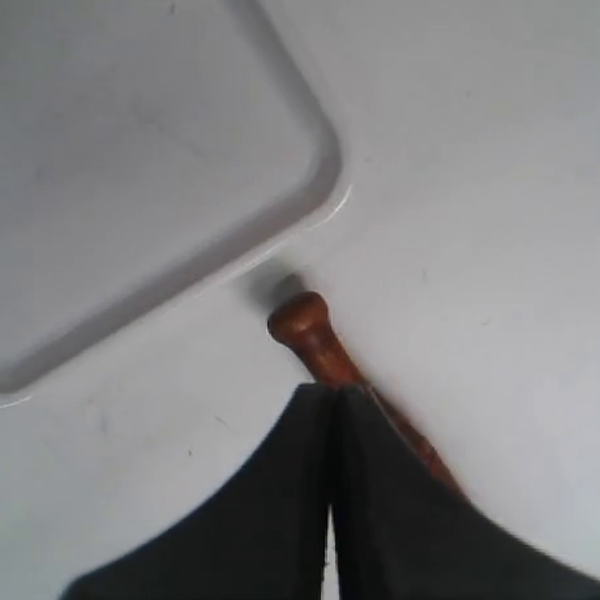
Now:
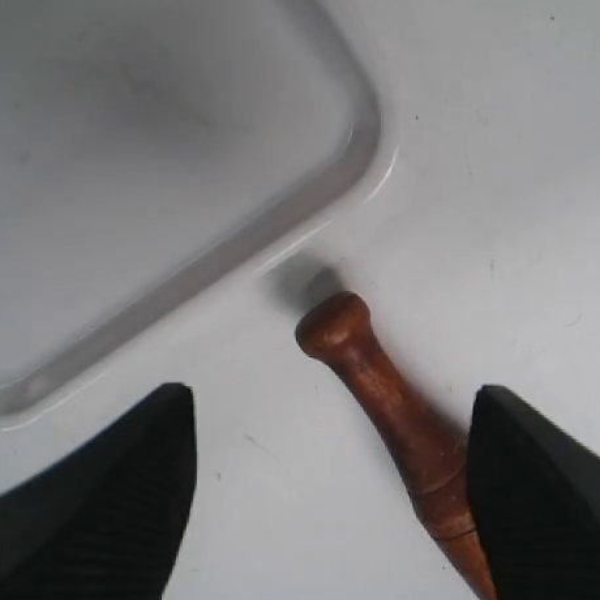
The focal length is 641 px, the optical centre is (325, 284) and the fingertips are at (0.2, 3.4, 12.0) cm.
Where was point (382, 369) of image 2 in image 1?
[337, 354]
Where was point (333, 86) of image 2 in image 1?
[302, 131]
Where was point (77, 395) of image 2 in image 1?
[68, 377]
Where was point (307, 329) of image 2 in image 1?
[276, 319]
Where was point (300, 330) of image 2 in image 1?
[271, 320]
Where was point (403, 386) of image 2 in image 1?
[353, 369]
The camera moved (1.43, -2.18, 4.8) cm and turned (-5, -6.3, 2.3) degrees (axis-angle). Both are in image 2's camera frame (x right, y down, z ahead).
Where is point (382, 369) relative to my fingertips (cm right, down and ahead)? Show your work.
Match in image 1: (337, 354)
Lens distortion: small
Without the rotation = (337, 354) rotated by (5, 6.3, -2.3) degrees = (409, 296)
Shift in y = 296 − 369 = -73 px
Pixels from centre = 296 − 284 = 12 px
Depth = (focal length × move down − pixels from centre × move ahead) / shift = (641 × (-2.18) − 12 × 4.8) / (-73) = (-1397.38 − 57.6) / (-73) = -1454.98 / (-73) = 19.9 cm
Right of the camera = (x − centre x) × depth / focal length = (382 − 325) × 19.9 / 641 = 1.8 cm
Down from the camera = (y − centre y) × depth / focal length = (369 − 284) × 19.9 / 641 = 2.6 cm
Offset = (right, down, depth) − fingertips = (1.8, 2.6, 19.9) − (0.2, 3.4, 12.0) = (1.6, -0.8, 7.9) cm
Between the fingers? no
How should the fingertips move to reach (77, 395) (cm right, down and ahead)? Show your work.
Match in image 1: (68, 377)
Lens distortion: small
Without the rotation = (68, 377) rotated by (5, 6.3, -2.3) degrees = (151, 326)
Shift in x = 151 − 77 = 74 px
Pixels from centre = 151 − 325 = -174 px
Depth = (focal length × move right − pixels from centre × move ahead) / shift = (641 × 1.43 − (-174) × 4.8) / 74 = (916.63 − (-835.2)) / 74 = 1751.83 / 74 = 23.7 cm
Right of the camera = (x − centre x) × depth / focal length = (77 − 325) × 23.7 / 641 = -9.2 cm
Down from the camera = (y − centre y) × depth / focal length = (395 − 284) × 23.7 / 641 = 4.1 cm
Offset = (right, down, depth) − fingertips = (-9.2, 4.1, 23.7) − (0.2, 3.4, 12.0) = (-9.4, 0.7, 11.7) cm
Between the fingers? no
